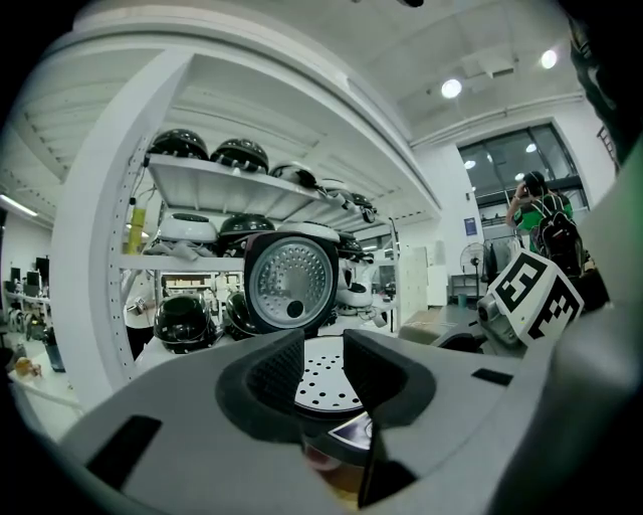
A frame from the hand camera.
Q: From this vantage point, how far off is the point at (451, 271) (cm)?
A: Around 324 centimetres
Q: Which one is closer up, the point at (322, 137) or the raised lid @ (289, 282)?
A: The raised lid @ (289, 282)
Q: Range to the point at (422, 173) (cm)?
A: Around 221 centimetres
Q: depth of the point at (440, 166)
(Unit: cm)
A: Around 344 centimetres
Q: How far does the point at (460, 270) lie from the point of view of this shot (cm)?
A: Around 308 centimetres
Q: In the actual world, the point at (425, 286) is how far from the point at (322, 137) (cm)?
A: Around 401 centimetres
